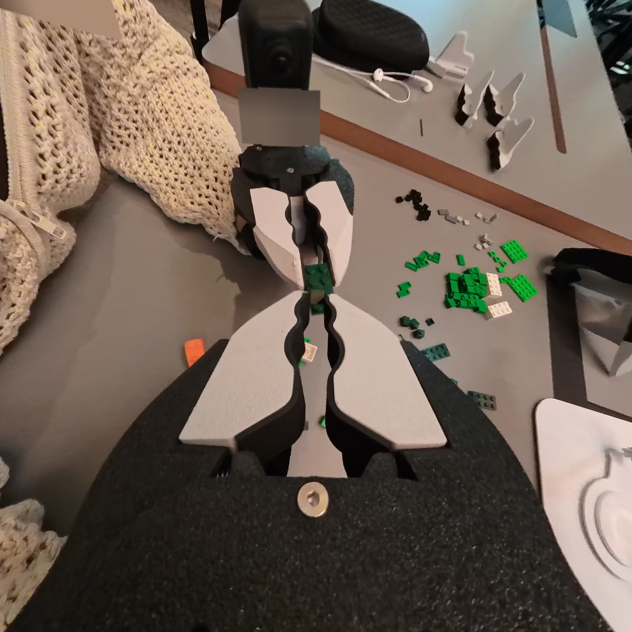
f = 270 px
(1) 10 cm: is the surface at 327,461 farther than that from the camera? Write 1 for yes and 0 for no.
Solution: 1
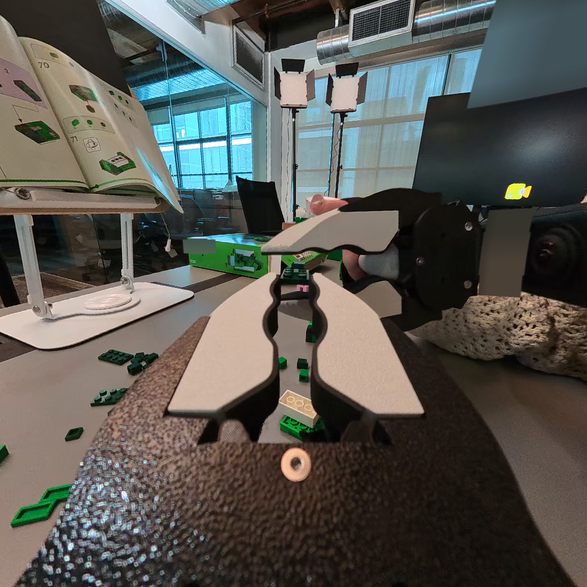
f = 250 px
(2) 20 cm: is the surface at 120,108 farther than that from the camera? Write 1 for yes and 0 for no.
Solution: 1
